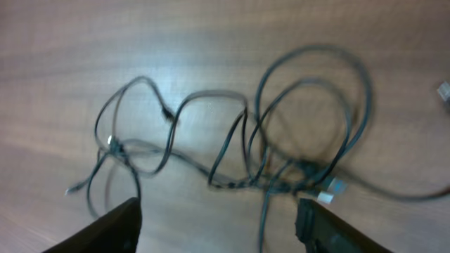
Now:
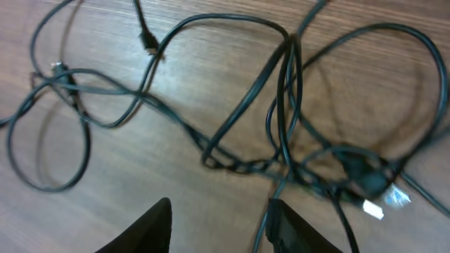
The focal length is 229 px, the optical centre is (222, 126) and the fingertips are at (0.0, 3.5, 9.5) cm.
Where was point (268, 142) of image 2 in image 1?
[253, 165]
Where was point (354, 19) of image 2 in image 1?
[290, 78]
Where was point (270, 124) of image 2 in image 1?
[250, 154]
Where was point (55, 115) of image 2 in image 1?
[115, 173]
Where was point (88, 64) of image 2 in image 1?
[131, 135]
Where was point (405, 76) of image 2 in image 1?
[329, 108]
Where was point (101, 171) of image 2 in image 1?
[151, 205]
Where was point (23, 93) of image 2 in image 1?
[93, 161]
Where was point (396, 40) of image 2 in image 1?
[317, 87]
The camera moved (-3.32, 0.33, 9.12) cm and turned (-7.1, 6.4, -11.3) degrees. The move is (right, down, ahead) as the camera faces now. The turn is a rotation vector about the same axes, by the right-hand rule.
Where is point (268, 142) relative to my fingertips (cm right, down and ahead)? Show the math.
Same point in image 1: (253, 165)
Lens distortion: small
Corrected for the turn = (253, 165) rotated by (7.1, -6.4, 11.3) degrees = (222, 139)
Parallax in x = 222 - 268 = -46 px
Pixels from centre = 222 - 222 = 0 px
Depth = (focal length * move right - pixels from centre * move ahead) / parallax = (229 * (-3.32) - 0 * 9.12) / (-46) = (-760.28 - 0) / (-46) = -760.28 / (-46) = 16.5 cm
Right of the camera = (x - centre x) * depth / focal length = (268 - 222) * 16.5 / 229 = 3.3 cm
Down from the camera = (y - centre y) * depth / focal length = (142 - 126) * 16.5 / 229 = 1.2 cm
From the fingertips = (right, down, depth) - fingertips = (3.3, 1.2, 16.5) - (0.0, 3.5, 9.5) = (3.3, -2.3, 7.0) cm
Between the fingers? no
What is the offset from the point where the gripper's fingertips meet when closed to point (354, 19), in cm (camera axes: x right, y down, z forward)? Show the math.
Same point in image 1: (290, 78)
Lens distortion: small
Corrected for the turn = (290, 78) rotated by (7.1, -6.4, 11.3) degrees = (275, 61)
Parallax in x = 275 - 354 = -79 px
Pixels from centre = 275 - 222 = 53 px
Depth = (focal length * move right - pixels from centre * move ahead) / parallax = (229 * (-3.32) - 53 * 9.12) / (-79) = (-760.28 - 483.36) / (-79) = -1243.64 / (-79) = 15.7 cm
Right of the camera: about 9.2 cm
Down from the camera: about -7.4 cm
From the fingertips = (right, down, depth) - fingertips = (9.2, -7.4, 15.7) - (0.0, 3.5, 9.5) = (9.2, -10.9, 6.2) cm
Between the fingers? no
